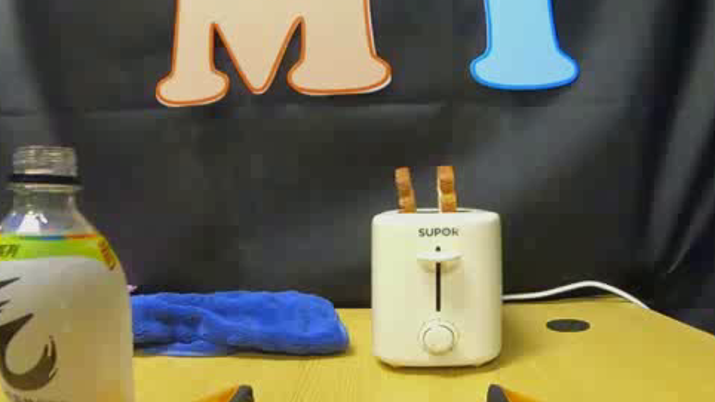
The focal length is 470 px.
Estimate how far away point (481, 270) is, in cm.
51.0
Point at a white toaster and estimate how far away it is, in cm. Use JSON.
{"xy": [430, 246], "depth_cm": 51.2}
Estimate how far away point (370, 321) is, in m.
0.748
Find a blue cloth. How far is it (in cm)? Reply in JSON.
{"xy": [186, 324], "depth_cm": 56.9}
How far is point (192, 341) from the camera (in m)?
0.566
